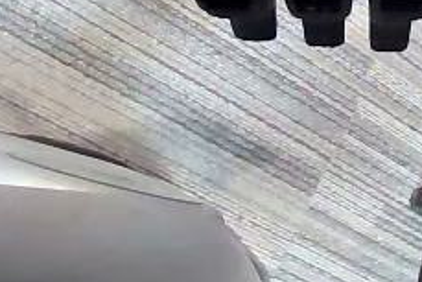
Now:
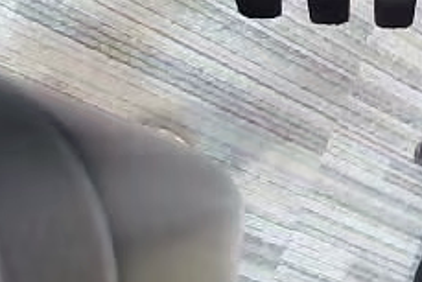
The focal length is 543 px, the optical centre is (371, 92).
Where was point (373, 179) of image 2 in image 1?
[365, 225]
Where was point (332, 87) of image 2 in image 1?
[327, 123]
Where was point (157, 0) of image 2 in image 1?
[144, 18]
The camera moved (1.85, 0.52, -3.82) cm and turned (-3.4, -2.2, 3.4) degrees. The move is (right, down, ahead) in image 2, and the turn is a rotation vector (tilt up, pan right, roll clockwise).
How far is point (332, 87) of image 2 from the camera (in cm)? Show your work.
In image 1: (327, 123)
Lens distortion: small
Corrected for the turn = (327, 123) rotated by (3.4, 2.2, -3.4) degrees = (349, 93)
Shift in x = 349 - 332 = 17 px
Pixels from centre = 349 - 371 = -22 px
Depth = (focal length · move right - pixels from centre · move ahead) / shift = (543 · 1.85 - (-22) · (-3.82)) / 17 = (1004.55 - 84.04) / 17 = 920.51 / 17 = 54.1 cm
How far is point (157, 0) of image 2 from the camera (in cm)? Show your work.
In image 1: (144, 18)
Lens distortion: small
Corrected for the turn = (144, 18) rotated by (3.4, 2.2, -3.4) degrees = (161, -1)
Shift in x = 161 - 157 = 4 px, too small to triangulate
Estimated depth ≈ 49.2 cm
